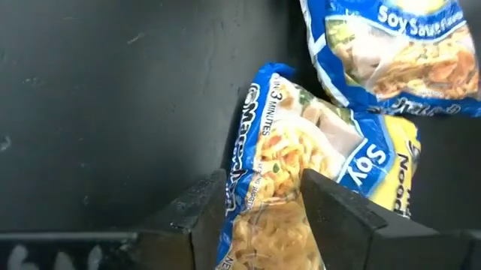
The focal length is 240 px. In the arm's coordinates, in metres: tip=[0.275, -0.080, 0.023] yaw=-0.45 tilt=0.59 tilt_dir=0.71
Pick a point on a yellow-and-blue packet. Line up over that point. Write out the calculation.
Yellow-and-blue packet: at (258, 162)
Going straight down, the gripper lands at: (265, 179)
Error right in the image ≈ -0.003 m
Error up in the image ≈ 0.008 m
Image right, in the arm's axes = (cos(yaw), sin(yaw)) = (cos(-0.45), sin(-0.45)) = (0.900, -0.435)
Image up, in the arm's axes = (-sin(yaw), cos(yaw)) = (0.435, 0.900)
Move = error right × image right + error up × image up = -0.003 × (0.900, -0.435) + 0.008 × (0.435, 0.900) = (0.001, 0.009) m
Goal = tip + move = (0.275, -0.080) + (0.001, 0.009) = (0.276, -0.071) m
Length of the move = √(0.001² + 0.009²) = 0.009 m
Lined up before the move (within 0.02 m)? 0.009 < 0.02, so yes
